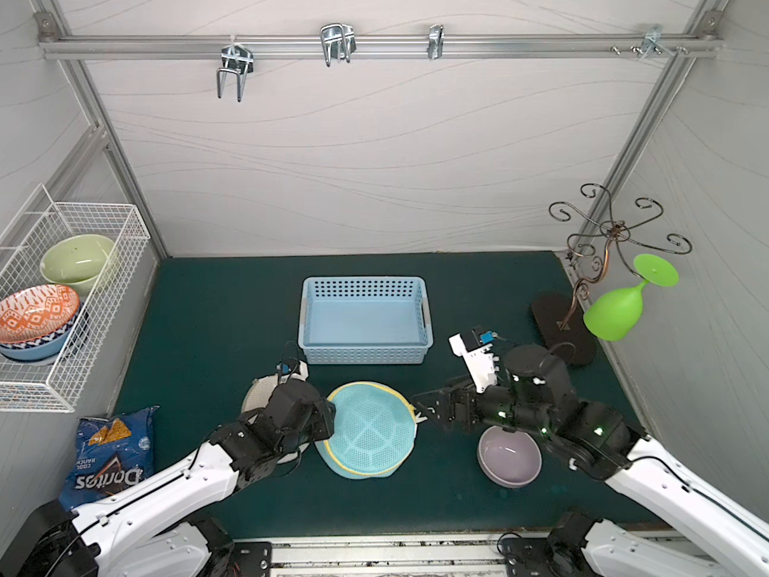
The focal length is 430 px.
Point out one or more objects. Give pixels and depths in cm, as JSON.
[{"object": "copper wire glass stand", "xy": [583, 248], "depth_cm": 123.4}, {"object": "green ceramic bowl", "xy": [77, 261], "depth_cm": 74.9}, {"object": "orange patterned bowl", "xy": [59, 304], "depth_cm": 66.1}, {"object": "green plastic wine glass", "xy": [613, 314], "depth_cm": 81.6}, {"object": "blue bowl", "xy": [48, 351], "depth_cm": 58.5}]
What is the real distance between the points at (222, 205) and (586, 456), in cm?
96.6
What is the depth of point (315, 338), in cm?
106.2
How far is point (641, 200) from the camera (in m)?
0.876
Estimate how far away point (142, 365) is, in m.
1.015
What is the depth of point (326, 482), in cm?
85.2
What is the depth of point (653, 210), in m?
0.862
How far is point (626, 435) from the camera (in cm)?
51.6
